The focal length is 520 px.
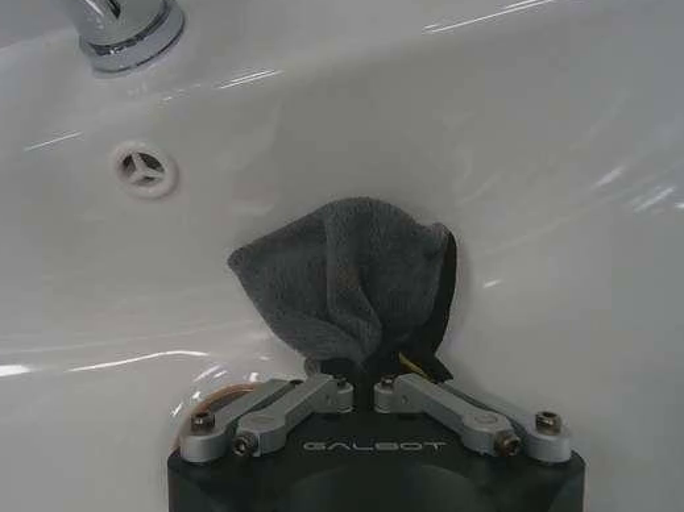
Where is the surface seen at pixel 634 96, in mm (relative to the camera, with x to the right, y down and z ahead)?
(99, -54, 173)

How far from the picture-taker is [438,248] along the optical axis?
209 mm

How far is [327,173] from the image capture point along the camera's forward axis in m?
0.205

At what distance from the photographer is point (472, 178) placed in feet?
0.665

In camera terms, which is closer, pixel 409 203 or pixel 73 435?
pixel 409 203

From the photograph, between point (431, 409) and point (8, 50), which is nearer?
point (431, 409)

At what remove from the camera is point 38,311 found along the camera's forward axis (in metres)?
0.251

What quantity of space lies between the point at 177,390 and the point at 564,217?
19.7 centimetres

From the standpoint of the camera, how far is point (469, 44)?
17.9cm

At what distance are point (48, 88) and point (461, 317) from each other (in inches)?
8.28

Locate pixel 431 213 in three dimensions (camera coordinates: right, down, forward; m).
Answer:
(0.037, -0.018, 0.214)

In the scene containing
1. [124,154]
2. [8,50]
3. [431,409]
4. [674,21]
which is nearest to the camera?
[431,409]

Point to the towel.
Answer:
(351, 278)

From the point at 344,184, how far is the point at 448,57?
0.204 ft

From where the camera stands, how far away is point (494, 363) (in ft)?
0.738

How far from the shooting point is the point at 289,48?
195mm

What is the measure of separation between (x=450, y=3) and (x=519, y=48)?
33mm

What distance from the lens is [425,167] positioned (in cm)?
20.2
